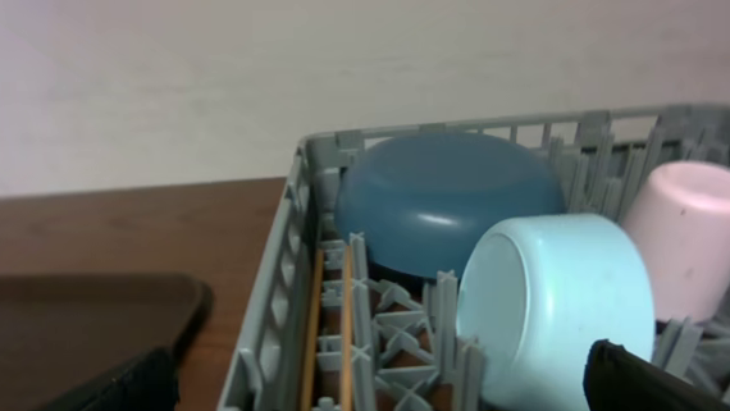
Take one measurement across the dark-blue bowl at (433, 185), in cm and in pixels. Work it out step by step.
Real size ~ 17.8 cm
Edge pixels: (336, 205), (564, 205)
Size in pixels = 564 - 336 = 228 px
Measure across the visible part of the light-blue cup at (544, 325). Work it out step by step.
Real size ~ 10.7 cm
Edge pixels: (456, 325), (653, 325)
Size in pixels = 653 - 456 = 197 px
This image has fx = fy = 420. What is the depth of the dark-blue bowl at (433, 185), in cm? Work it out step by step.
Distance = focal length * real size / size in pixels = 420 * 17.8 / 228 = 32.8 cm
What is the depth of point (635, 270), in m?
0.183
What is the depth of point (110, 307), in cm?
38.1
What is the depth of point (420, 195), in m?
0.304
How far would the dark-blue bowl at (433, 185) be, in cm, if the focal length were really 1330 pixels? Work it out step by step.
Distance = focal length * real size / size in pixels = 1330 * 17.8 / 228 = 103.8 cm
